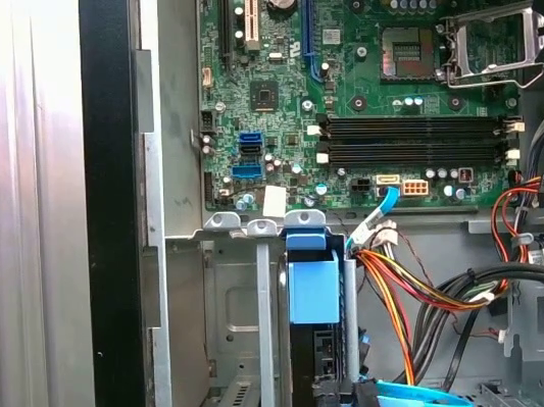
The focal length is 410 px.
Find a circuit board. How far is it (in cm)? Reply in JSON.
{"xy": [353, 65], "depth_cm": 31.1}
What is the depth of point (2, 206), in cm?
32.1
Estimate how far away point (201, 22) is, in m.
0.31
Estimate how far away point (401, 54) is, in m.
0.31
